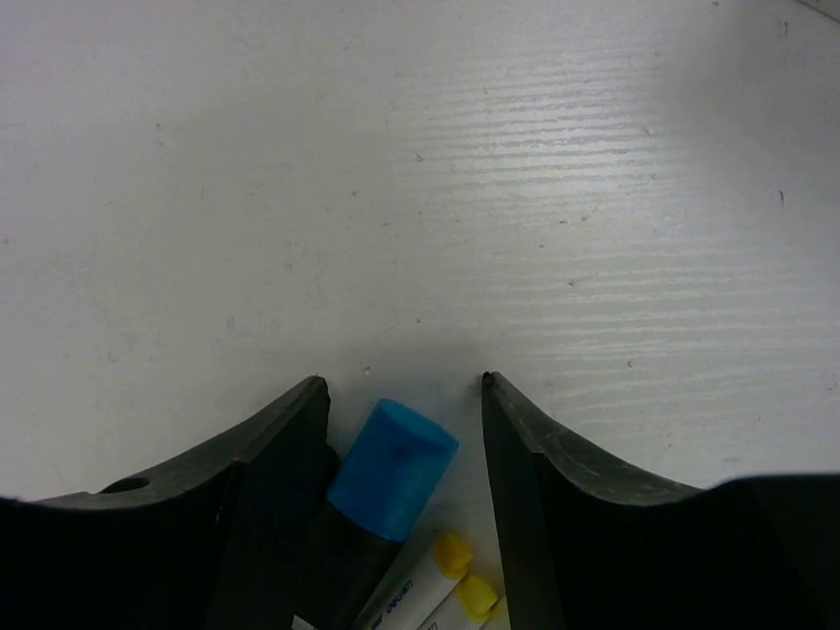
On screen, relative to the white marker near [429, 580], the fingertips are higher.
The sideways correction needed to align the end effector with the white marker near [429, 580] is 0.007 m right.
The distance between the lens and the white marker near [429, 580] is 0.148 m.
